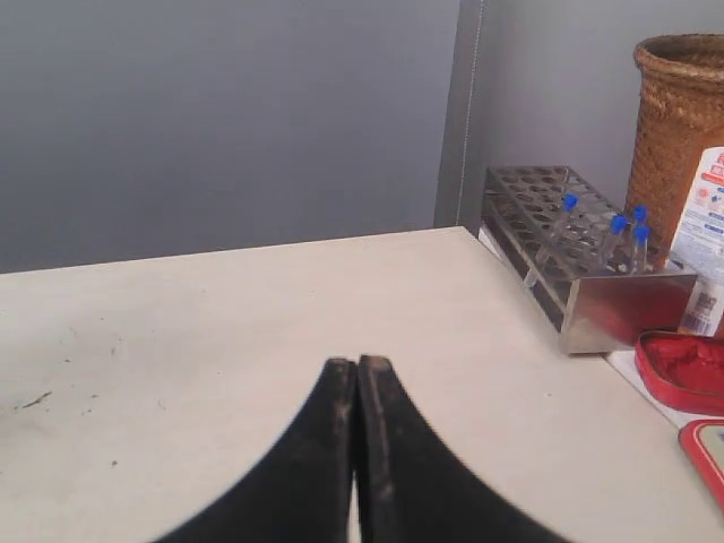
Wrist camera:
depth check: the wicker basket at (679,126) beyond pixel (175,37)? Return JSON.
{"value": false}
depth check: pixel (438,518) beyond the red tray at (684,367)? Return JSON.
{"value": false}
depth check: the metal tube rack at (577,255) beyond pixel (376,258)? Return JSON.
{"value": false}
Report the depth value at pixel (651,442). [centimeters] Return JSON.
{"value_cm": 44.4}
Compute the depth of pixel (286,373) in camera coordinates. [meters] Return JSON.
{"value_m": 0.499}
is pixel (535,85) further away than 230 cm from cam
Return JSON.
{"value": false}
